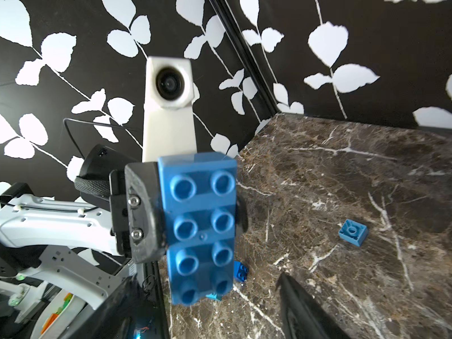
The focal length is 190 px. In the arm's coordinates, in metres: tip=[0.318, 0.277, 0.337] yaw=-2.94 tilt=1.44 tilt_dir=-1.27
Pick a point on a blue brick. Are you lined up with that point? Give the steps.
Blue brick: pixel (197, 177)
Going straight down, the gripper lands at: (208, 282)
Gap right in the picture ≈ 0.027 m (as if seen from straight overhead; perspective puts the point's pixel left of the landing spot)
Gap up in the picture ≈ 0.012 m
Picture right, in the arm's axes = (cos(yaw), sin(yaw)) = (cos(-2.94), sin(-2.94)) = (-0.980, -0.200)
Picture up, in the arm's axes = (-sin(yaw), cos(yaw)) = (0.200, -0.980)
Move = gap right × picture right + gap up × picture up = 0.027 × (-0.980, -0.200) + 0.012 × (0.200, -0.980) = (-0.024, -0.017) m
New position = tip + move = (0.318, 0.277) + (-0.024, -0.017) = (0.294, 0.260) m
Length of the move = √((-0.024)² + (-0.017)²) = 0.029 m
Lined up (within 0.02 m)? 0.029 ≥ 0.02, so no
